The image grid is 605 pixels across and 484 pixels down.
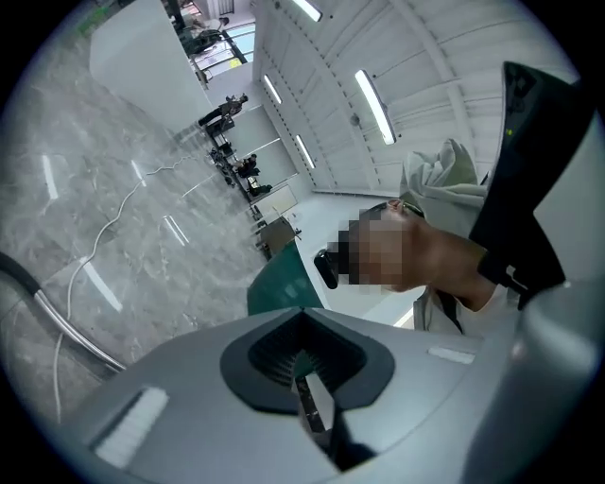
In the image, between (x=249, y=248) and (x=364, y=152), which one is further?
(x=364, y=152)

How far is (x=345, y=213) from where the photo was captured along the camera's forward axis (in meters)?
3.500

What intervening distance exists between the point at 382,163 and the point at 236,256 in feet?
10.808

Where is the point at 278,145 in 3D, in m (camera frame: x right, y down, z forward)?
(-1.048, -4.109, 5.472)

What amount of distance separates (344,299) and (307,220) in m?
2.724

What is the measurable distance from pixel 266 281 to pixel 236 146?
6.307 metres

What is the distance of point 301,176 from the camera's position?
5936 mm

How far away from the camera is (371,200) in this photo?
11.085 feet

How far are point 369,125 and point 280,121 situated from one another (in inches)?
179.40

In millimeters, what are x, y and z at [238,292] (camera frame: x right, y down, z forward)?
(-538, 448, 1100)

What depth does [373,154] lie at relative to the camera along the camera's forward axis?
8.821 feet

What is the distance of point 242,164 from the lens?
199.85 inches

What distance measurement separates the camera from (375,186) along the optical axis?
3129 mm

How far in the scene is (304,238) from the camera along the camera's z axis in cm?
330.1

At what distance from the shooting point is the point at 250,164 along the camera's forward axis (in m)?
5.150

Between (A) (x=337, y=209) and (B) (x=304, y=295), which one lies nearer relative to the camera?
(B) (x=304, y=295)

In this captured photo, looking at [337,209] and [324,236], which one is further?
[337,209]

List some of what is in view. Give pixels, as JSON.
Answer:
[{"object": "thin cable", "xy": [121, 207]}]
